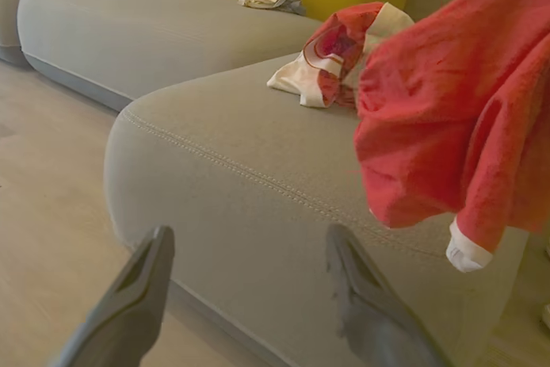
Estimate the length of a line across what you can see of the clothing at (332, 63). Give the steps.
Actual span ~ 15.1 cm
Edges: (302, 105), (377, 2)
Span in pixels = sqrt((377 - 302)**2 + (105 - 2)**2) = 127 px
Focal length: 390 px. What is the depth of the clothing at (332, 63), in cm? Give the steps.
Depth = focal length * actual span / span in pixels = 390 * 15.1 / 127 = 46.4 cm
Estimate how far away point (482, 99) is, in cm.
19.3
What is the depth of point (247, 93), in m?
0.562
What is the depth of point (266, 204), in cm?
42.7
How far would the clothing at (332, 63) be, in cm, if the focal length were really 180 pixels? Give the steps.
Depth = focal length * actual span / span in pixels = 180 * 15.1 / 127 = 21.4 cm
